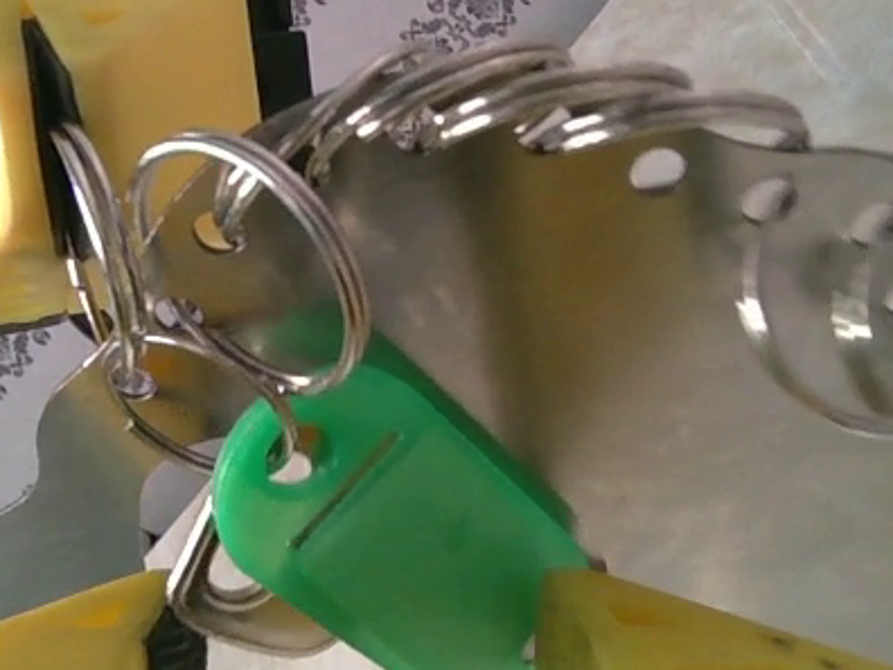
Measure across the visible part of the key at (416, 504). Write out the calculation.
Real size ≈ 2.4 cm
Edges: (329, 633), (466, 433)
Apparent size = √((466 − 329)² + (633 − 433)²) = 242 px
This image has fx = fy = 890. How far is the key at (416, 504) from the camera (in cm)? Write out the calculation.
Distance = focal length × real size ÷ apparent size = 890 × 2.4 ÷ 242 = 8.8 cm
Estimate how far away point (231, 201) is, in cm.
7.6
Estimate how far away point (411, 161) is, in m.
0.079
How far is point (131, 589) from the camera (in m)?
0.084
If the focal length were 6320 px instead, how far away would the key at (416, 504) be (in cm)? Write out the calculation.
Distance = focal length × real size ÷ apparent size = 6320 × 2.4 ÷ 242 = 62.7 cm
